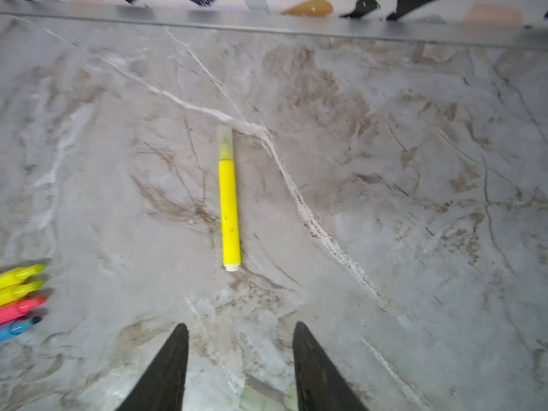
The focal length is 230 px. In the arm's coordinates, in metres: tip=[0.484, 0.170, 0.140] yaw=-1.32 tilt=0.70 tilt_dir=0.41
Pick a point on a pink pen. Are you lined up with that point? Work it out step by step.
Pink pen: pixel (11, 311)
Spot straight below the gripper: (256, 292)
Offset right in the picture ~ -0.236 m
Offset up in the picture ~ -0.017 m
Picture right, in the arm's axes = (cos(yaw), sin(yaw)) = (cos(-1.32), sin(-1.32)) = (0.248, -0.969)
Picture up, in the arm's axes = (-sin(yaw), cos(yaw)) = (0.969, 0.248)
Move = offset right * picture right + offset up * picture up = -0.236 * (0.248, -0.969) + (-0.017) * (0.969, 0.248) = (-0.075, 0.224) m
Target = tip + move = (0.484, 0.170) + (-0.075, 0.224) = (0.409, 0.394) m
Distance to move = sqrt((-0.075)**2 + 0.224**2) = 0.236 m
Lined up (within 0.02 m)? 0.236 >= 0.02, so no
